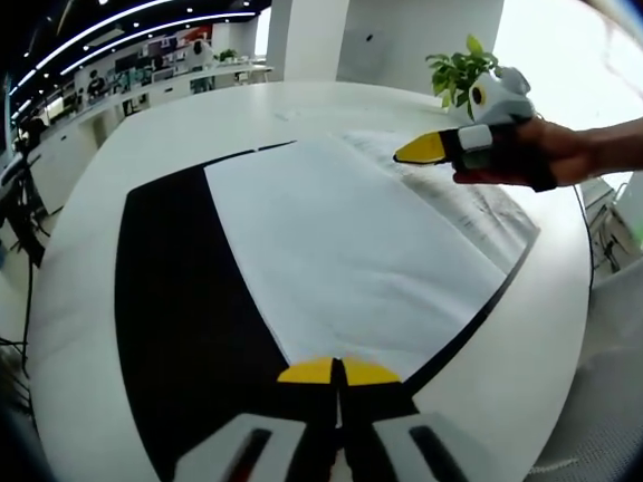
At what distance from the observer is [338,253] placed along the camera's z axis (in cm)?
17.3

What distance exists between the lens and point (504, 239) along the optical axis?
0.20 meters

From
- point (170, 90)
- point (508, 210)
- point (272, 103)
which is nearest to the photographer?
point (508, 210)

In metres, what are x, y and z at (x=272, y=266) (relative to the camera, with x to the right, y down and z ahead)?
(-0.034, 0.017, 0.163)

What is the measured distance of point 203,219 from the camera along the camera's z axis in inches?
7.64

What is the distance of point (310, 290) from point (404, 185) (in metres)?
0.17

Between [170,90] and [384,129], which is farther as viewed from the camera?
[170,90]

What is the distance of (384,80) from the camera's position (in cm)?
246.8

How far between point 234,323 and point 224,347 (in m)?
0.02

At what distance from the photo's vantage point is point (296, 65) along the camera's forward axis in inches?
84.57

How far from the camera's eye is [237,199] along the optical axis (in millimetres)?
215

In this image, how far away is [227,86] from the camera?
3.63m

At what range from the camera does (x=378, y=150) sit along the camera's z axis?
0.31 metres

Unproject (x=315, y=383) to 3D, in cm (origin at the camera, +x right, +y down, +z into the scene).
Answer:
(-0.3, 5.7, 8.2)

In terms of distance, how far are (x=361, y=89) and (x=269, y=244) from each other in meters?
0.92

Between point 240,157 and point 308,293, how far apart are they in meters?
0.21

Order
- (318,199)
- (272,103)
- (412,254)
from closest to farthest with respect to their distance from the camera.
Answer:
(412,254), (318,199), (272,103)

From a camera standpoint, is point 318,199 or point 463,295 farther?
point 318,199

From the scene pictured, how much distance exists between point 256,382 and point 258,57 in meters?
6.36

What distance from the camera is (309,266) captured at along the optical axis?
6.46 inches

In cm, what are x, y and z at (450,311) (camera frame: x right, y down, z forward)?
(9.0, 4.9, 14.2)

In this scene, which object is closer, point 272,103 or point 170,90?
point 272,103

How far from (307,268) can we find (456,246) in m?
0.13
